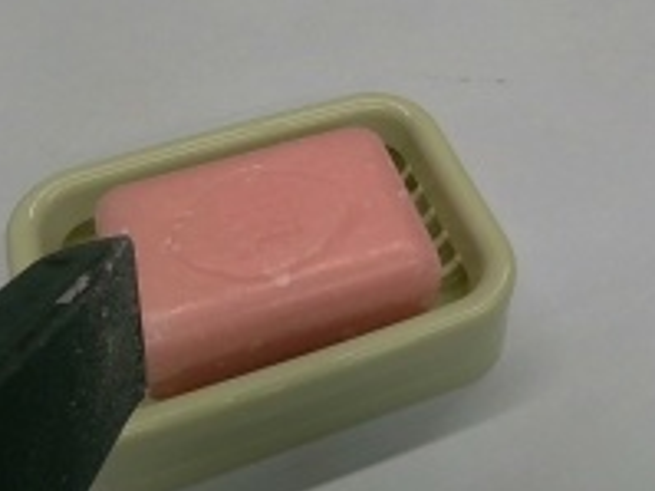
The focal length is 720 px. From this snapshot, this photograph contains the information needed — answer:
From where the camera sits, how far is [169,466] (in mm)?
171

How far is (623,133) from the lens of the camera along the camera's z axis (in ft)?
0.81

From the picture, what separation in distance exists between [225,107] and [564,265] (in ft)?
0.43

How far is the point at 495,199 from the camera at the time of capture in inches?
9.10

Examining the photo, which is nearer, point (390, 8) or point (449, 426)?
point (449, 426)

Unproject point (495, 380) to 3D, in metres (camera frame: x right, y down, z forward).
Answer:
(0.046, 0.037, 0.194)

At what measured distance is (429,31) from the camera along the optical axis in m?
0.28

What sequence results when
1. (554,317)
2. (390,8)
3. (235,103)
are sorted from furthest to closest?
(390,8), (235,103), (554,317)

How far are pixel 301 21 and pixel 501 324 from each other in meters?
0.16

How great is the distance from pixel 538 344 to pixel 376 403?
5.1 cm

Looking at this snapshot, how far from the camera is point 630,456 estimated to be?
0.18m

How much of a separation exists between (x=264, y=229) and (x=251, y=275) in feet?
0.04

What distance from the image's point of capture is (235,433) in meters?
0.17

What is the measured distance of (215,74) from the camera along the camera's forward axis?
27.0cm

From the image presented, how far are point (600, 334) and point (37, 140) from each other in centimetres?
19.6

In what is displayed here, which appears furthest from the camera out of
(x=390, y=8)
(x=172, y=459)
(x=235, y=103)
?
(x=390, y=8)

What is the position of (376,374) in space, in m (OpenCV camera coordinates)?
(0.012, 0.031, 0.173)

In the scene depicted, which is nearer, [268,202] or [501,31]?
[268,202]

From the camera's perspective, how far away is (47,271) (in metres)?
0.09

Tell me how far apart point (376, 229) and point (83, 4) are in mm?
192

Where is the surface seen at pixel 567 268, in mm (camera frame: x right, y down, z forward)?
(74, 7, 214)

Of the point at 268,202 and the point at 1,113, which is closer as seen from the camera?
the point at 268,202

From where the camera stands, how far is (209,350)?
0.16 m
